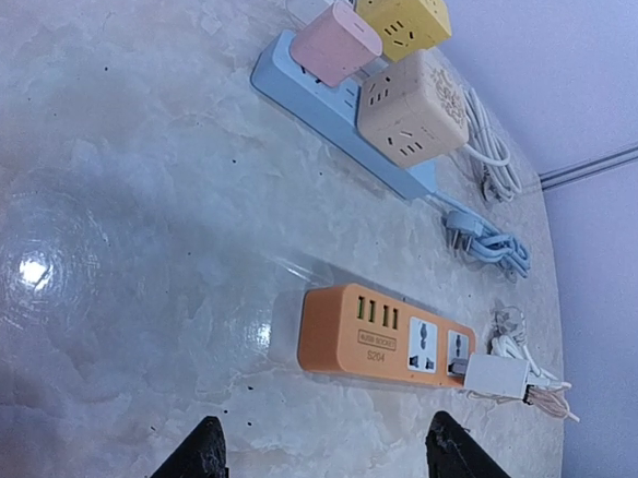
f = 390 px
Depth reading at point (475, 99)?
46.0 centimeters.
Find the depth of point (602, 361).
60.8 centimeters.
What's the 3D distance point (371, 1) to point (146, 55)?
19.3 centimeters.
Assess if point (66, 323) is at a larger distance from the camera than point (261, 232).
No.
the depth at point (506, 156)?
43.2 centimeters.
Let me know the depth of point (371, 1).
27.9 centimeters.
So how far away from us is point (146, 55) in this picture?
18.6 centimeters.
